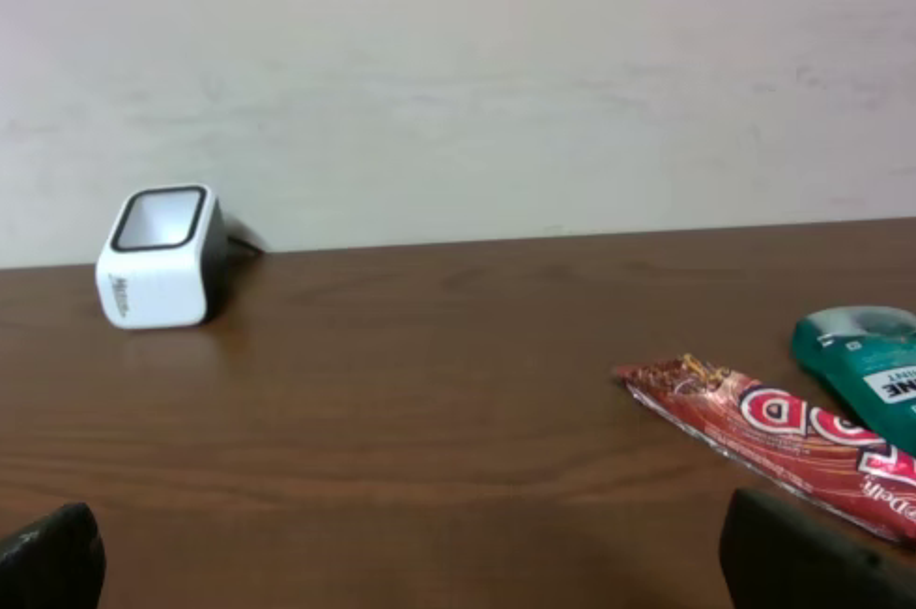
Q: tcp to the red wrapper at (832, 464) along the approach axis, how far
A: 16.2 centimeters
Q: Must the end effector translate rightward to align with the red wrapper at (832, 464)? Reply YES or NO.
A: YES
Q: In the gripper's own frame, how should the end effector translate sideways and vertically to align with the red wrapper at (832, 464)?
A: right by 20.2 centimeters and down by 10.2 centimeters
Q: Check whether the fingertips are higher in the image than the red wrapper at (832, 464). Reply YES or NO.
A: NO
